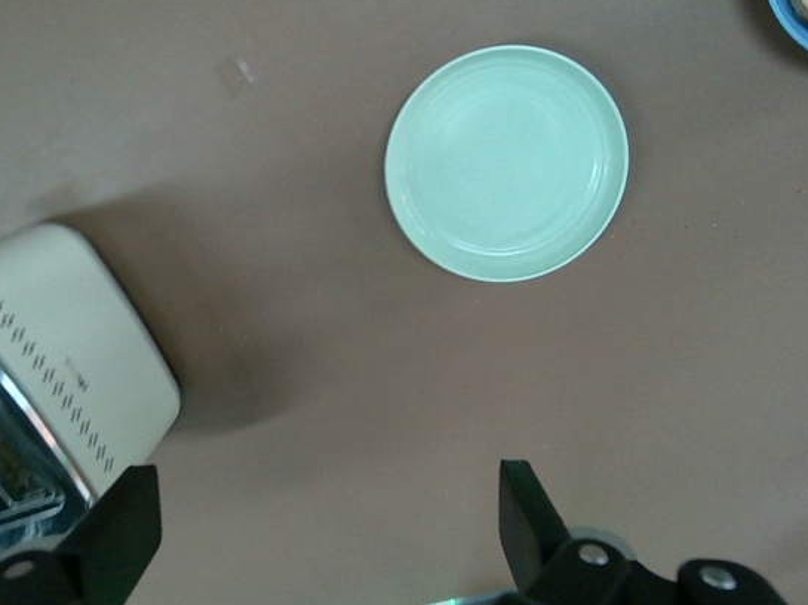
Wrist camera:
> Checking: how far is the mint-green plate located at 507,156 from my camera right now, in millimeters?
494 mm
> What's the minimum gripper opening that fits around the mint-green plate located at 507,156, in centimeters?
19.9 cm
